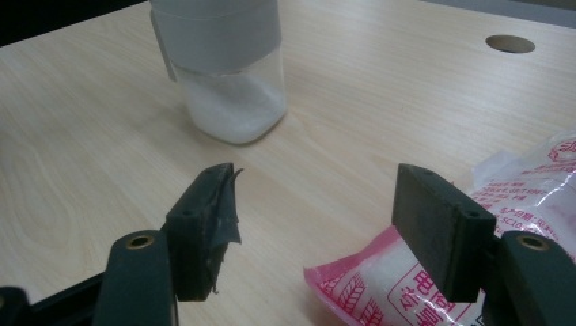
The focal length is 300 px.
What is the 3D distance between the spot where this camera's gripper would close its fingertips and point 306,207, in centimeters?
9.0

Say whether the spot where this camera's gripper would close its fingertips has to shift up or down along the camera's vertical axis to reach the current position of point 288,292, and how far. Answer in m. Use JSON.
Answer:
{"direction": "down", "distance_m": 0.064}

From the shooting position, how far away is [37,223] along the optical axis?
20.4cm

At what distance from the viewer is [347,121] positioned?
0.259m

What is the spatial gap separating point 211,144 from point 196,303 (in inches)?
5.08

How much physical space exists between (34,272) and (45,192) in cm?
7.1

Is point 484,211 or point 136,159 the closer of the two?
point 484,211

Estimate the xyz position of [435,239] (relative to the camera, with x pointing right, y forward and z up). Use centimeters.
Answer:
(3.9, 7.7, -2.0)

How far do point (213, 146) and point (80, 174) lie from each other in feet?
0.352

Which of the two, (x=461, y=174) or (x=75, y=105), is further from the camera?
(x=75, y=105)

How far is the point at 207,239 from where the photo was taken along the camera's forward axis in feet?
0.237

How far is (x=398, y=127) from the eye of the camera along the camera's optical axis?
0.249 metres

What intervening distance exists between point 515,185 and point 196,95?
0.204 metres

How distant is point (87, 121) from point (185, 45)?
164mm

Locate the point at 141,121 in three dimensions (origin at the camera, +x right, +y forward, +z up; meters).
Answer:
(-0.138, 0.280, 0.039)

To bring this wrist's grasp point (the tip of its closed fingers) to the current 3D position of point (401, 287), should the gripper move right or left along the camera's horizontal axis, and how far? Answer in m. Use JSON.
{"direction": "right", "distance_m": 0.040}

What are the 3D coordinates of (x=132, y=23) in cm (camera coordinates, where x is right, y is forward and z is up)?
(-24.2, 45.7, 21.7)

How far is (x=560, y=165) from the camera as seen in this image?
13.8 cm

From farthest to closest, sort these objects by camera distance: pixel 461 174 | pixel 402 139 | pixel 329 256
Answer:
1. pixel 402 139
2. pixel 461 174
3. pixel 329 256

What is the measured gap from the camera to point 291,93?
0.296 metres

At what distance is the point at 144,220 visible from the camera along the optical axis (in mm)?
200

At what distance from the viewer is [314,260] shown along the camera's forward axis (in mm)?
172

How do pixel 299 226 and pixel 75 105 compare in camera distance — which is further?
pixel 75 105

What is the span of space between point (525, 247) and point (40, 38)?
60.3 centimetres

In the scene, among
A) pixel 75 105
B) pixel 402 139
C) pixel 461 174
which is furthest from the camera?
pixel 75 105

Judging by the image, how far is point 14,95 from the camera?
33.1 cm

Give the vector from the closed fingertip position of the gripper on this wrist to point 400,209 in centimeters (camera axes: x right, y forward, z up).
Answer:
(2.8, -1.5, -0.9)
